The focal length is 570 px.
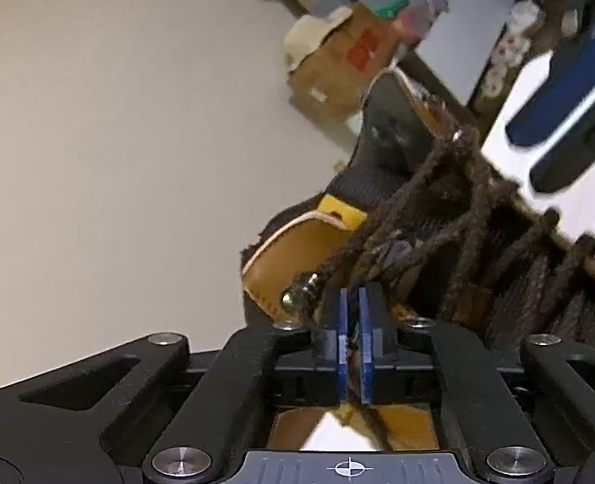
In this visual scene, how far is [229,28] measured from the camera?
7.109ft

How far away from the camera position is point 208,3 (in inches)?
83.59

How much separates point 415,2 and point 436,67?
0.988 feet

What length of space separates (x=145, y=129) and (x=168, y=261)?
18.28 inches

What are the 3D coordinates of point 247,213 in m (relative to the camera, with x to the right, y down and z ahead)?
(-0.186, -0.105, 2.110)

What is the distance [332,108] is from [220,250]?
2.339 feet

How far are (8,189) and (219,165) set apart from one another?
77.5 centimetres

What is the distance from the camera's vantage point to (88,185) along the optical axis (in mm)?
1794

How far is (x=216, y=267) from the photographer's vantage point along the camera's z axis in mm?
2016

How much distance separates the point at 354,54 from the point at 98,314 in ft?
4.326

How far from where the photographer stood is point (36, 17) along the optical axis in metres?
1.733

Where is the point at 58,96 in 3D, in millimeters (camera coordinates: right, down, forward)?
(-813, -461, 1766)

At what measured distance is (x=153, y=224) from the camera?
1.903 m

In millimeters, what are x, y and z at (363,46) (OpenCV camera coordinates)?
(249, -748, 2103)

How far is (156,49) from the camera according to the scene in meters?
1.983

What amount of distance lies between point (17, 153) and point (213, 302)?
32.91 inches

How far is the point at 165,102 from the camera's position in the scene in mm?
1983

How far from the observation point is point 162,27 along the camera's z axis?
2.001 m
